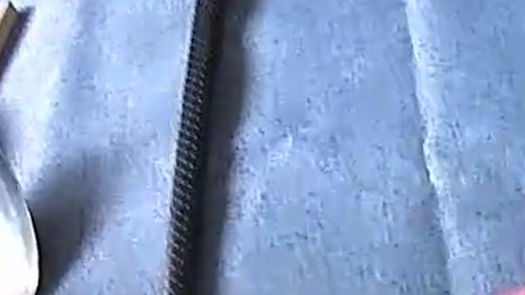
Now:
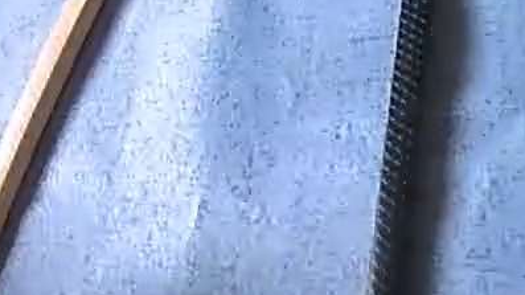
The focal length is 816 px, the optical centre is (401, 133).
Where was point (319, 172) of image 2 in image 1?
[133, 212]
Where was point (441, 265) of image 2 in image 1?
[223, 270]
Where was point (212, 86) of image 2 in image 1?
[52, 157]
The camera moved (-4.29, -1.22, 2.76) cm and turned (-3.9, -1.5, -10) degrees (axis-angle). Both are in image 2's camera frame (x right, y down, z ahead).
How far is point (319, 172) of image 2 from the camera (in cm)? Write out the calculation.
Same point in image 1: (133, 212)
Lens distortion: too large to triangulate
Depth ≈ 15.4 cm
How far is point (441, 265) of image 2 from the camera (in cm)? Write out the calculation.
Same point in image 1: (223, 270)
Lens distortion: small
Without the rotation = (223, 270) rotated by (3.9, 1.5, 10) degrees = (230, 183)
Disparity in x = 230 − 441 = -211 px
Pixels from centre = 230 − 401 = -171 px
Depth = (focal length × move right − pixels from centre × move ahead) / disparity = (816 × (-4.29) − (-171) × 2.76) / (-211) = (-3500.64 − (-471.96)) / (-211) = -3028.68 / (-211) = 14.4 cm
